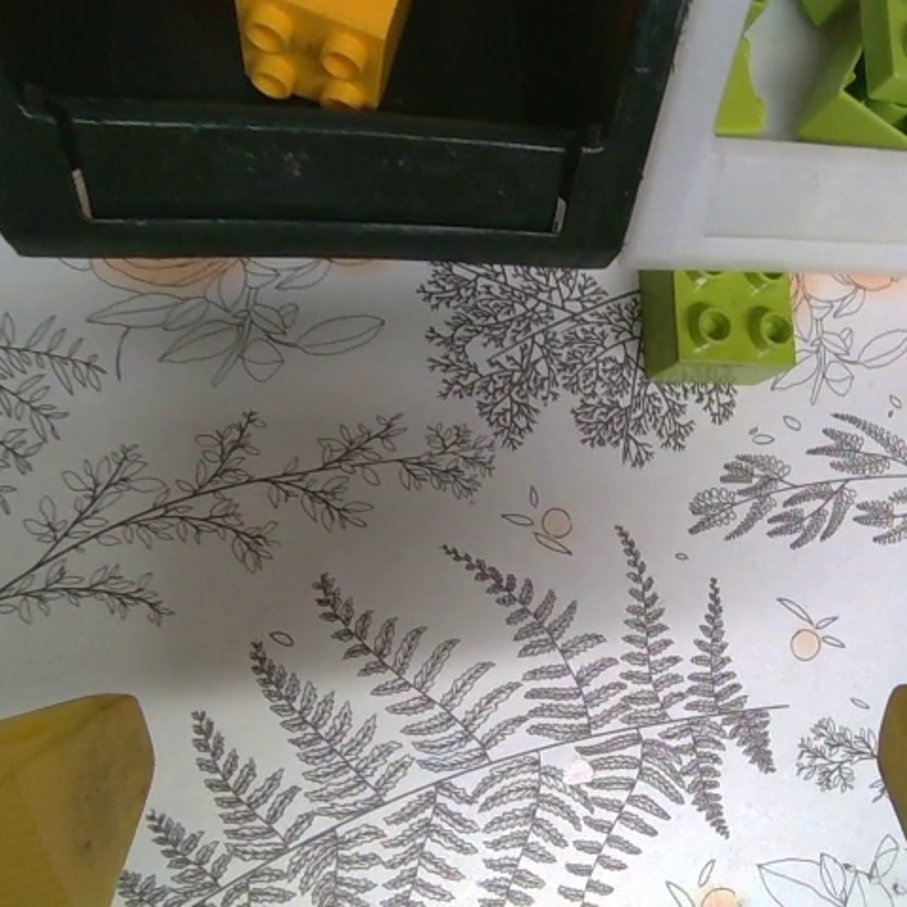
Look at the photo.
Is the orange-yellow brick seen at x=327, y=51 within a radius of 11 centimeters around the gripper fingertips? No
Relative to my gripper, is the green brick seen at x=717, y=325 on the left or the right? Right
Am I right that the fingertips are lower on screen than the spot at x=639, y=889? No
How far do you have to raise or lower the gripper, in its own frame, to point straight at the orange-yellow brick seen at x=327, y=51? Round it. Up by 8 centimeters
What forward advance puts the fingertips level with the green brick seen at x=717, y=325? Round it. 10 centimeters
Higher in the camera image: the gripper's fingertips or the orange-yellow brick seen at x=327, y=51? The orange-yellow brick seen at x=327, y=51
